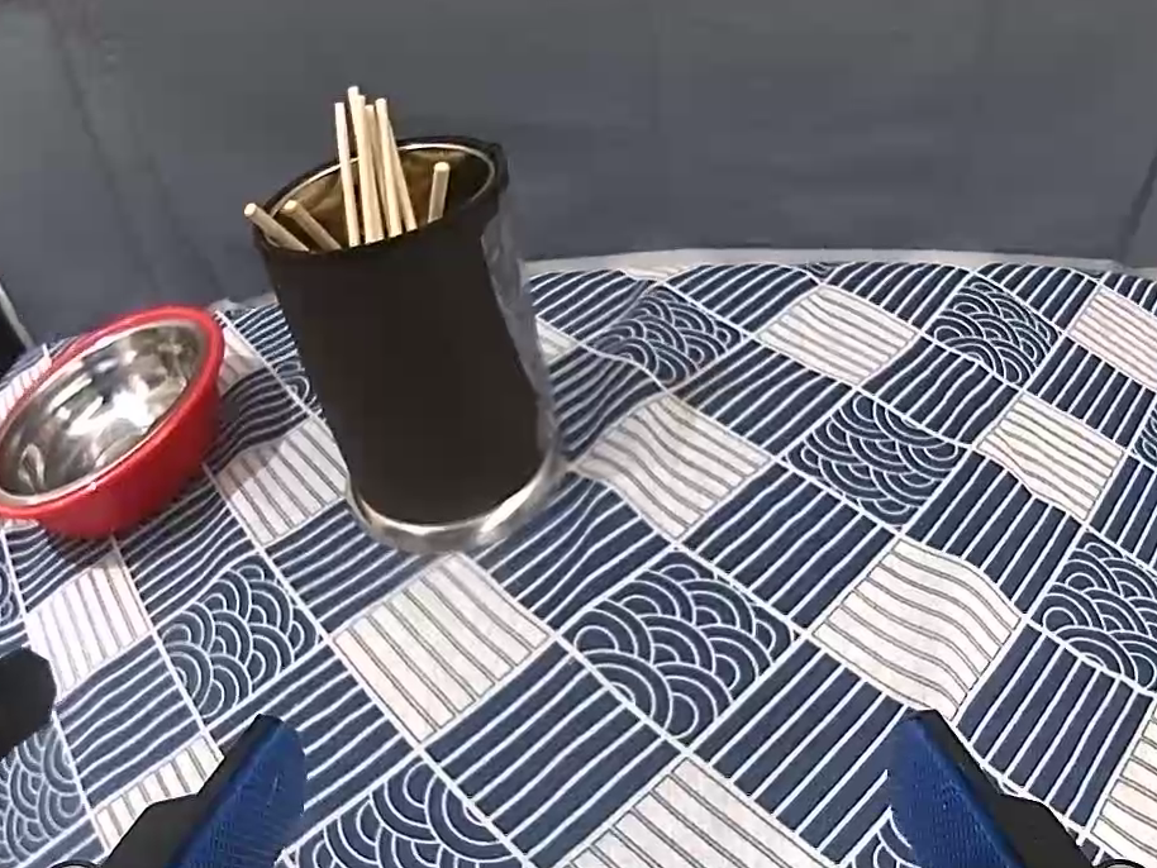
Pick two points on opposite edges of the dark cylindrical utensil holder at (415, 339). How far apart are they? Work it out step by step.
Physical size ≈ 9.9 cm
Edges: (306, 371), (534, 326)
Size in the image = √((534 − 306)² + (371 − 326)²) = 232 px
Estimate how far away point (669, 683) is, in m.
0.309
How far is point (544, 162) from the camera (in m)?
0.455
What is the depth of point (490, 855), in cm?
26.8
